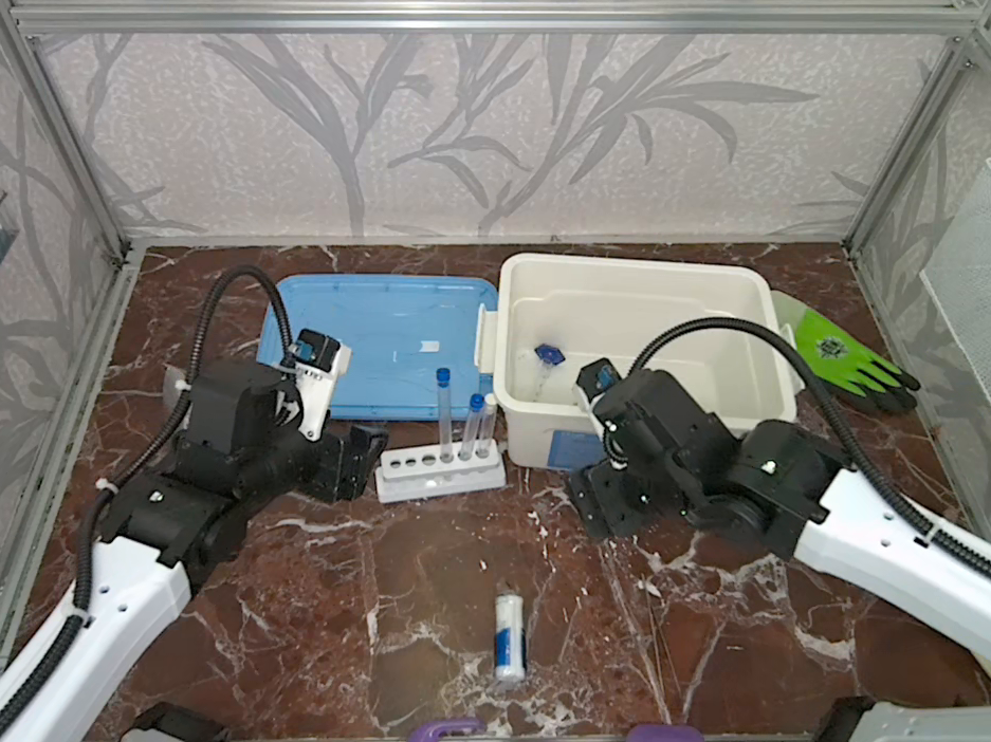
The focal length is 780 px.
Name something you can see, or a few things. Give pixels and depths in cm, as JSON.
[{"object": "green black work glove", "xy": [828, 352], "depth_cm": 109.4}]
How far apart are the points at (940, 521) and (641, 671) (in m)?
0.45
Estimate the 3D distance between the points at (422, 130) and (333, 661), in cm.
71.2
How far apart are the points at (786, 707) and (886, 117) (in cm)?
80.8
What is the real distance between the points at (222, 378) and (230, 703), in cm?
42.5
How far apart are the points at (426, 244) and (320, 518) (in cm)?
48.9
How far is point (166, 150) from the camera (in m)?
1.16
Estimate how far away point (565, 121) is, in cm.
113.4
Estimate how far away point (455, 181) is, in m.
1.21
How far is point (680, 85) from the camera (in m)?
1.08
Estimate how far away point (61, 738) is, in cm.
45.0
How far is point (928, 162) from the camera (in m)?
1.12
